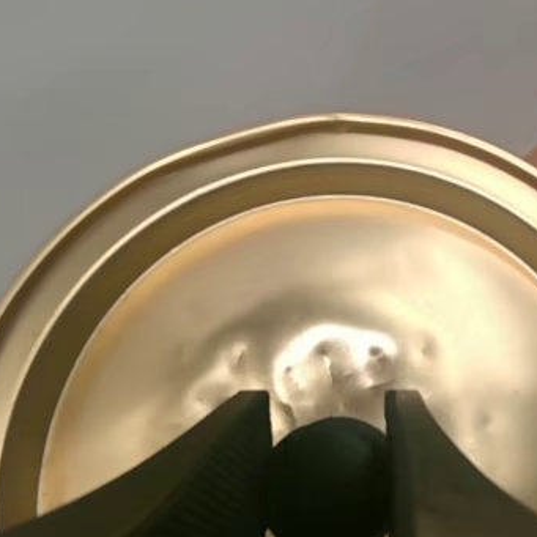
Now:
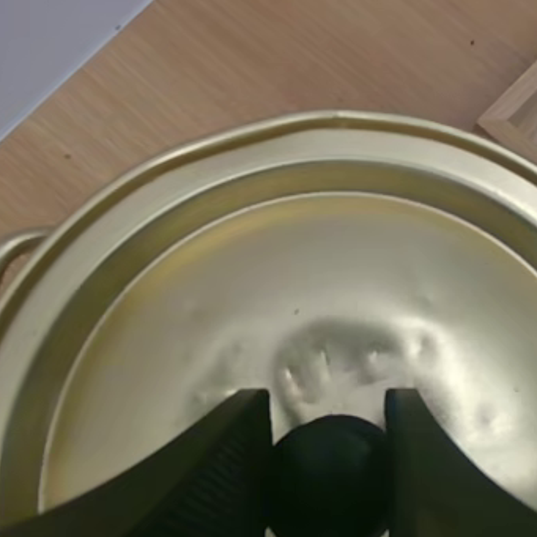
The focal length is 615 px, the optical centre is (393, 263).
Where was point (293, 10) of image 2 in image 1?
hidden
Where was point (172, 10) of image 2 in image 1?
hidden
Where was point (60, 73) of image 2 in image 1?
hidden
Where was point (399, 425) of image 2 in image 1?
on the gripper
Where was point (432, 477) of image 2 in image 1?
on the gripper
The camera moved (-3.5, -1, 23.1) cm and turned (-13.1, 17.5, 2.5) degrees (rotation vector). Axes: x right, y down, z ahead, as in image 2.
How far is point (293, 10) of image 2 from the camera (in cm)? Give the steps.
In image 1: hidden, so can't triangulate
Depth ~ 25.8 cm
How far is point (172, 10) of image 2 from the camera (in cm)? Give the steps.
In image 1: hidden, so can't triangulate
Depth ~ 26.2 cm
